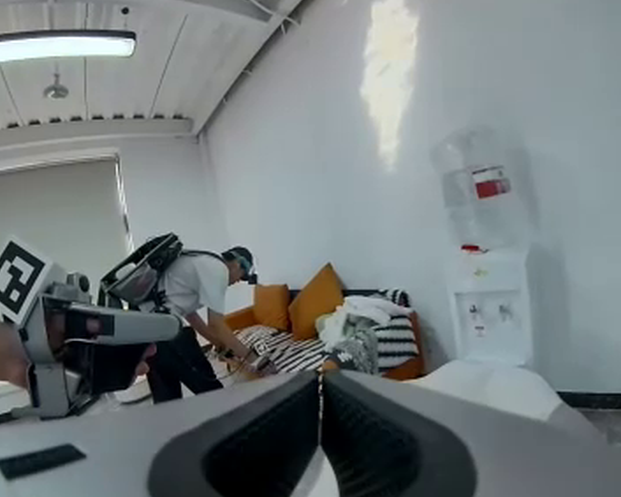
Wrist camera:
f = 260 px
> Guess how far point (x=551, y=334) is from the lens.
About 0.87 meters.
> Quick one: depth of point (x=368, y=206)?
1.50 meters.
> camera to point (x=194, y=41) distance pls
Around 1.72 meters.
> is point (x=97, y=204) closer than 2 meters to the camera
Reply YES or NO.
NO.
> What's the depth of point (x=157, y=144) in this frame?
The depth is 2.75 meters.
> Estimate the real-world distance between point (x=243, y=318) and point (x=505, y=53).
Close to 2.56 meters.
